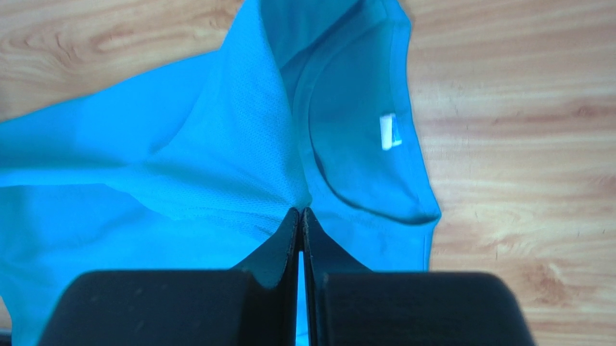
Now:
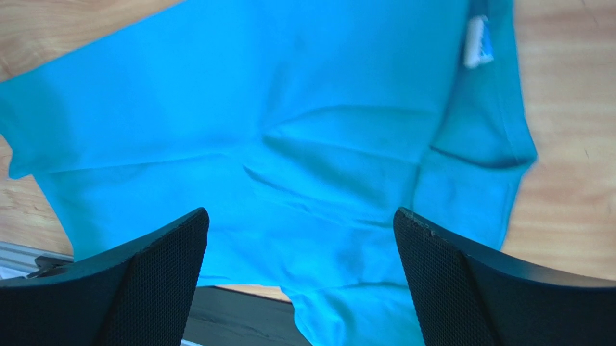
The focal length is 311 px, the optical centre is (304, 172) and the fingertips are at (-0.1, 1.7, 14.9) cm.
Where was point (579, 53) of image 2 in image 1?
[459, 146]
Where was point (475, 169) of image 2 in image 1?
[397, 225]
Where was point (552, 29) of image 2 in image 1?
[441, 128]
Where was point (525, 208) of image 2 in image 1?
[441, 256]
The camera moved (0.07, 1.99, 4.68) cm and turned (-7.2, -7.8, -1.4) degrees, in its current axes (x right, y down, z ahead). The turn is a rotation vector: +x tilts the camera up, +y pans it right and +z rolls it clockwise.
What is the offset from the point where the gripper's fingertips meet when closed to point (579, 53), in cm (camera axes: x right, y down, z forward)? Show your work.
In image 1: (459, 146)
Lens distortion: small
With the camera's turn undone = (459, 146) rotated by (7.2, 7.8, 1.4) degrees = (521, 107)
Parallax in x = 521 - 579 = -58 px
Pixels from centre = 521 - 304 = 217 px
Depth = (focal length * move right - pixels from centre * move ahead) / parallax = (311 * 0.07 - 217 * 4.68) / (-58) = (21.77 - 1015.56) / (-58) = -993.79 / (-58) = 17.1 cm
Right of the camera ~ 15.3 cm
Down from the camera ~ -6.7 cm
Offset = (right, down, depth) - fingertips = (15.3, -6.7, 17.1) - (-0.1, 1.7, 14.9) = (15.4, -8.4, 2.2) cm
Between the fingers? no
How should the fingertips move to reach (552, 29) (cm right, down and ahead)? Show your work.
In image 1: (441, 128)
Lens distortion: small
With the camera's turn undone = (441, 128) rotated by (7.2, 7.8, 1.4) degrees = (502, 86)
Parallax in y = 86 - 29 = 57 px
Pixels from centre = 86 - 172 = -86 px
Depth = (focal length * move down - pixels from centre * move ahead) / parallax = (311 * 1.99 - (-86) * 4.68) / 57 = (618.89 - (-402.48)) / 57 = 1021.37 / 57 = 17.9 cm
Right of the camera ~ 14.5 cm
Down from the camera ~ -8.4 cm
Offset = (right, down, depth) - fingertips = (14.5, -8.4, 17.9) - (-0.1, 1.7, 14.9) = (14.6, -10.1, 3.0) cm
Between the fingers? no
